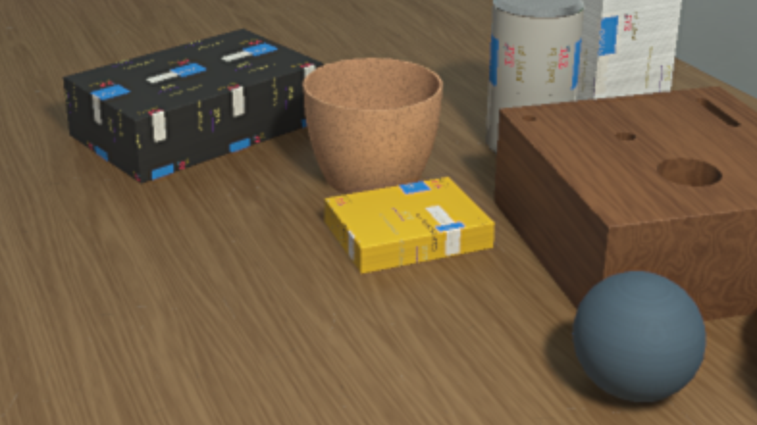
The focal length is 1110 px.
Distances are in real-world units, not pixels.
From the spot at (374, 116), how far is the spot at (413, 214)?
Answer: Around 7.2cm.
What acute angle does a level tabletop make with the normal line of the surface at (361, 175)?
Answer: Around 17 degrees.
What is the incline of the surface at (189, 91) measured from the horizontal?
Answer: Around 1 degree.
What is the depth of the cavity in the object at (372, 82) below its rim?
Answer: Around 6.9cm.
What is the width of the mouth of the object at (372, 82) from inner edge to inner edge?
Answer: Around 9.6cm.
